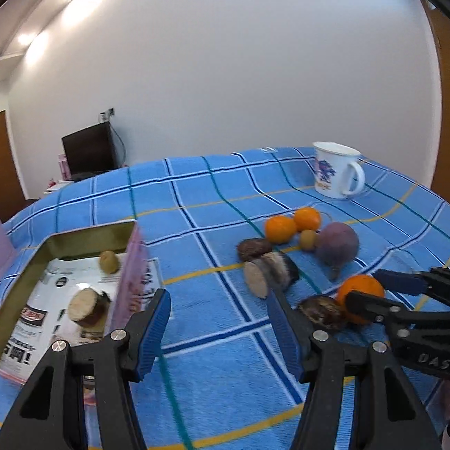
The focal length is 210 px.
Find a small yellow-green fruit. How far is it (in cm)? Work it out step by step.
Position in the image: (308, 236)
Edges: (306, 251), (309, 229)
Span in the image = sqrt((309 - 306)^2 + (251 - 229)^2) = 22 px
Real span: about 2.6 cm
Distance from the camera = focal length * real span / span in the image = 210 * 2.6 / 22 = 24.8 cm
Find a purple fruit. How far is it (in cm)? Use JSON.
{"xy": [337, 245], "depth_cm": 19.1}
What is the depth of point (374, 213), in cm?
30.9
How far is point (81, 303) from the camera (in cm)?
14.7
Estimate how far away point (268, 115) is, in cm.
113.7
